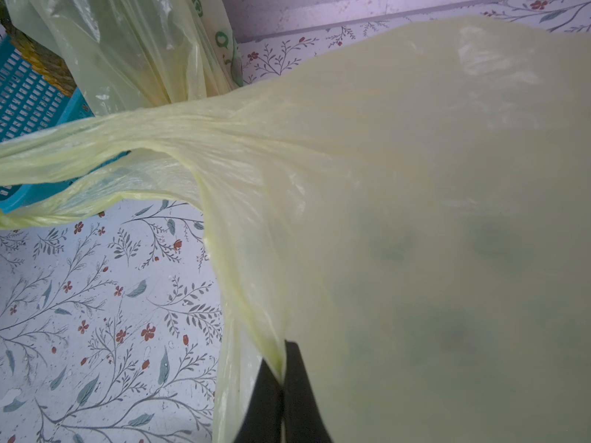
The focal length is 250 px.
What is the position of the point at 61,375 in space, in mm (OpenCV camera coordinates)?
(-265, 163, 269)

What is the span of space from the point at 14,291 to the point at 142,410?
0.871ft

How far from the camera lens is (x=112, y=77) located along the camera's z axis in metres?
0.198

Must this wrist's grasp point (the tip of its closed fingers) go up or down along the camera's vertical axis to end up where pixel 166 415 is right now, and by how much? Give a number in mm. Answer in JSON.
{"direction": "down", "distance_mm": 125}

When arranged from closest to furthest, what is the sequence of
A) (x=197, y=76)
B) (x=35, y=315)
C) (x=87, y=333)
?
(x=197, y=76), (x=87, y=333), (x=35, y=315)

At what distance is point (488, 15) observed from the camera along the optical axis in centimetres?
32.2

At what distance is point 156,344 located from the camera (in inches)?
10.23

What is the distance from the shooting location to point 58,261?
326mm

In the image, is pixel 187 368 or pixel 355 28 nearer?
pixel 187 368

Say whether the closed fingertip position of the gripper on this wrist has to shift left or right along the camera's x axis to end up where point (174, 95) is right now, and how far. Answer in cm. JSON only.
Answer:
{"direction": "left", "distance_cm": 10.9}

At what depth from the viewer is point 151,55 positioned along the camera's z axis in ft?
0.657

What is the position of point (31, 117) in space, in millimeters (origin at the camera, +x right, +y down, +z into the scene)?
(-454, -166, 399)

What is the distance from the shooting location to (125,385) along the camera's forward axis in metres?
0.252

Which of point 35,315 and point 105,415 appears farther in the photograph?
point 35,315

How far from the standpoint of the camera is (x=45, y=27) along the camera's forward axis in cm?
20.1

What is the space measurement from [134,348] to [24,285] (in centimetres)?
21.5

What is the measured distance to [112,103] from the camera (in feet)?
0.688

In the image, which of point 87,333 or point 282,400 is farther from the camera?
point 87,333

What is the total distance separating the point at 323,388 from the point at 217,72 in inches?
11.08

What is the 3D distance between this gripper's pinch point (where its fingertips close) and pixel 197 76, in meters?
0.228

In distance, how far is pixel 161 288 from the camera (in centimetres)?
28.2

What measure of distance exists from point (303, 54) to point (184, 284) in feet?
1.117

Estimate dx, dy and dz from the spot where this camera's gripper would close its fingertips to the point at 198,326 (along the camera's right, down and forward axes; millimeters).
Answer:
(-99, 54, 162)

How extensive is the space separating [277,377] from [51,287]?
400 millimetres

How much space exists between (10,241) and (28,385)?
8.47 inches

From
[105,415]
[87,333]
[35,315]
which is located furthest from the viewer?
[35,315]

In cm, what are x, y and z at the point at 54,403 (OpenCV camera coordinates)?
(-26.4, 18.5, 26.0)
